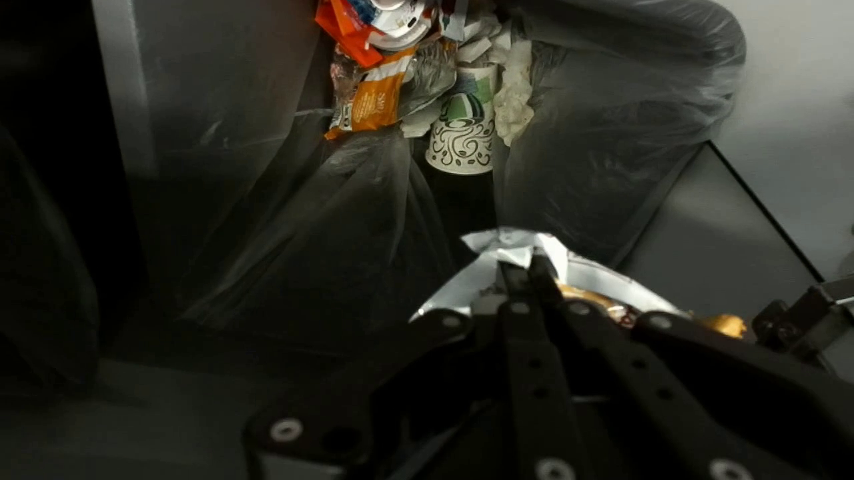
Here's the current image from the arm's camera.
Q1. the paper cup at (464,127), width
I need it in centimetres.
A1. 5.8

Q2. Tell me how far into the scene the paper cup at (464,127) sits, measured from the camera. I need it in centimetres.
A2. 51.7

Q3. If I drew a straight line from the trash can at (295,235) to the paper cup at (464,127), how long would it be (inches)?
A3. 8.2

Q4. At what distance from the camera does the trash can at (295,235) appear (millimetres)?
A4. 485

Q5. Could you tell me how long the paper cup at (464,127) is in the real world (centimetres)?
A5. 10.9

